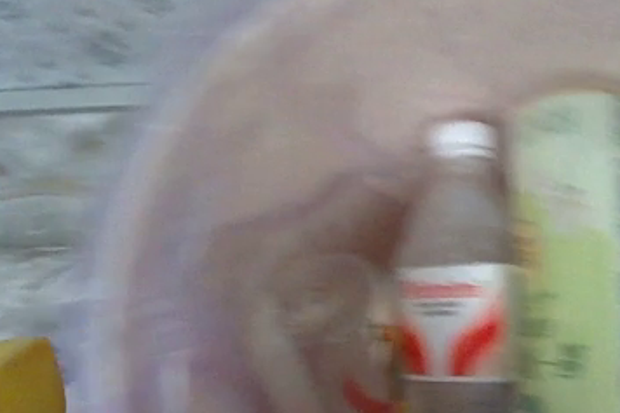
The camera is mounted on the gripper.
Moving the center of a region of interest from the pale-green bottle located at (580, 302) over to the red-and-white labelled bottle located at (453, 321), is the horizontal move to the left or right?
left

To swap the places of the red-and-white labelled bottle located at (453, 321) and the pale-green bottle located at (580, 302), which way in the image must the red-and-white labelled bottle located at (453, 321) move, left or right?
right

